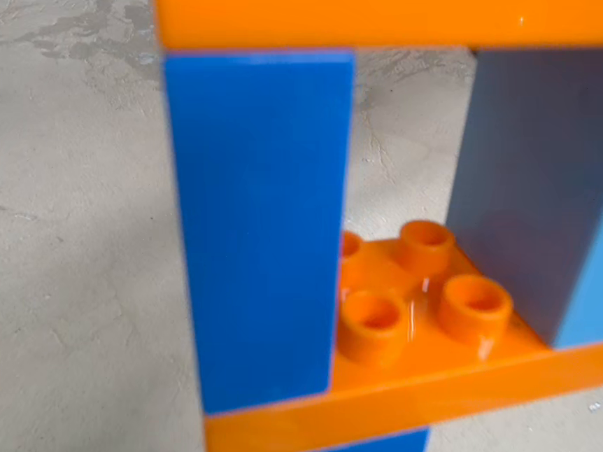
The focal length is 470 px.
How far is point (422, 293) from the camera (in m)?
0.072
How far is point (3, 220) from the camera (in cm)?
22.8
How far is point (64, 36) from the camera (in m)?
0.323
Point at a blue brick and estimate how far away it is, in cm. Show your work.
Position in the image: (261, 108)
Edges: (182, 233), (341, 231)
Size in pixels = √((341 − 182)² + (233 − 231)²) = 159 px
Physical size ≈ 1.6 cm
Distance from the camera = focal length × physical size / size in pixels = 470 × 1.6 / 159 = 4.7 cm
